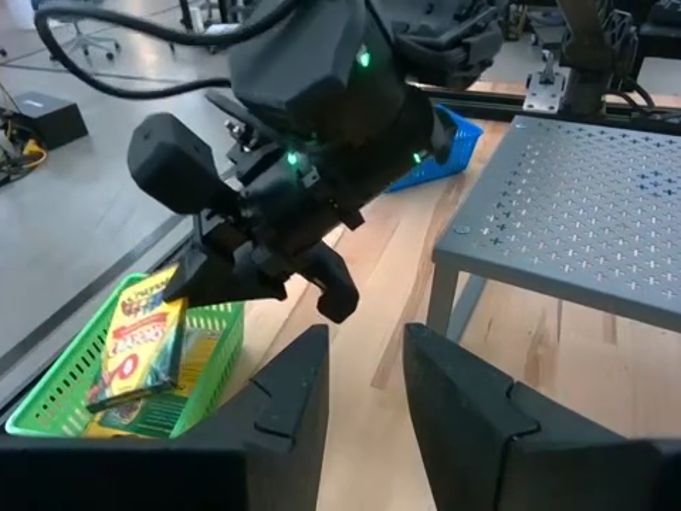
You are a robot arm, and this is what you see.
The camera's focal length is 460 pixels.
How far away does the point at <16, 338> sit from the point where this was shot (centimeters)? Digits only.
157.4

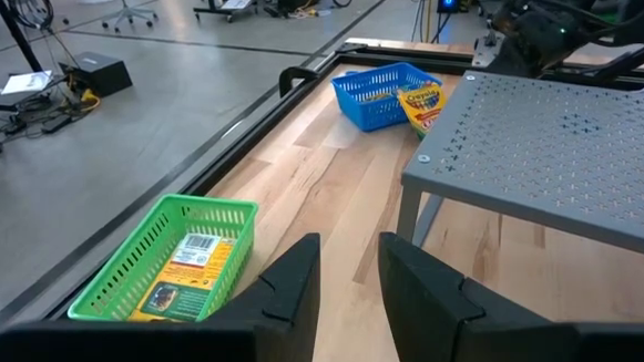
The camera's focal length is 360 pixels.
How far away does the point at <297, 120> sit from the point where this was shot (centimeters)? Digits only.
62.2

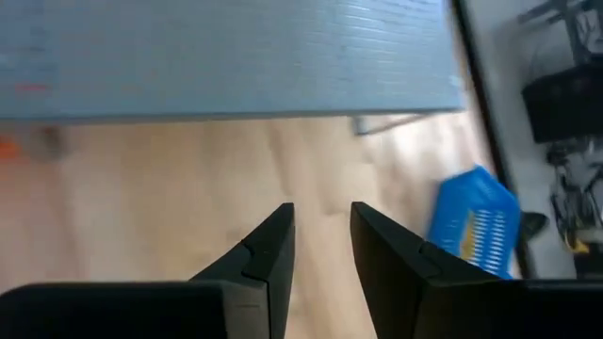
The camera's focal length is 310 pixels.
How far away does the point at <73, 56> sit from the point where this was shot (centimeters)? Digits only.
13.5

